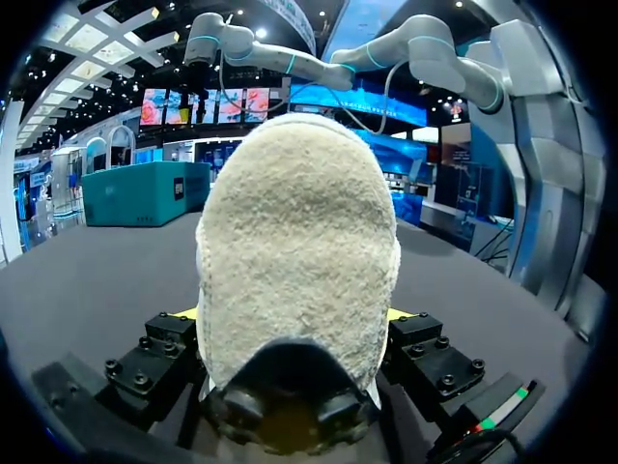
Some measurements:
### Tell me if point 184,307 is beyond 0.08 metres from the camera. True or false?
True.

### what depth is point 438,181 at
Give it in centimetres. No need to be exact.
369 centimetres.

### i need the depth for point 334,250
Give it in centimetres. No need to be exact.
5 centimetres.

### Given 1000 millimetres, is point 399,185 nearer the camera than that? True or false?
False.

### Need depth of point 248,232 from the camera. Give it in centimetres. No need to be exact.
5 centimetres.

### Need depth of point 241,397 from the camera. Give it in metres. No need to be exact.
0.04 metres.

